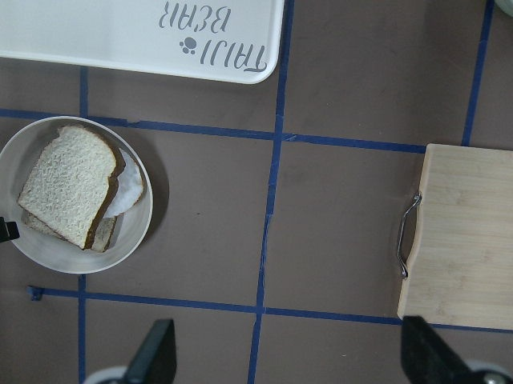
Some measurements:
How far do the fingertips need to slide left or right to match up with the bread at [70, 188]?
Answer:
For the bread at [70, 188]: 23.4 cm left.
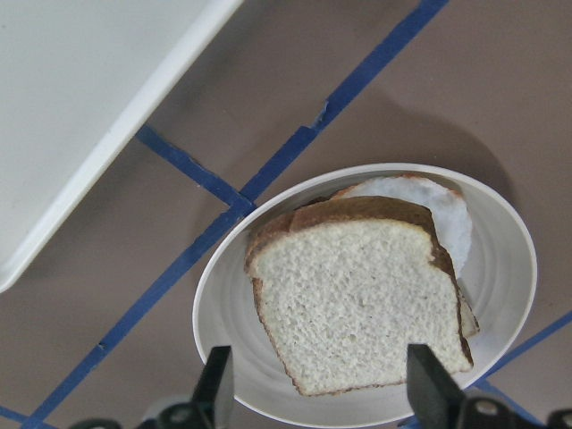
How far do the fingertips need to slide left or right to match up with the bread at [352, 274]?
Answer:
For the bread at [352, 274]: 1.9 cm right.
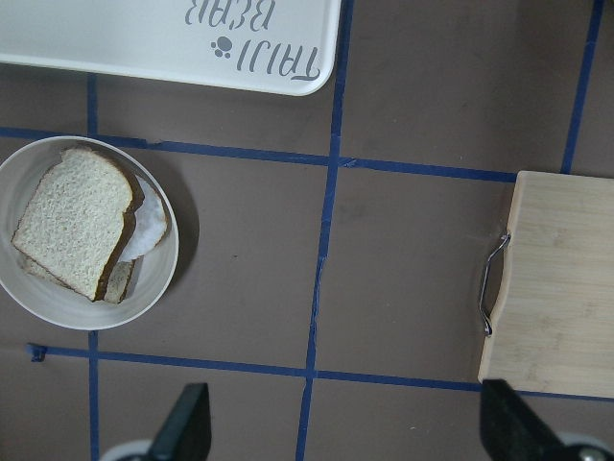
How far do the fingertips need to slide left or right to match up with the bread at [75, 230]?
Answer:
For the bread at [75, 230]: 23.6 cm left.
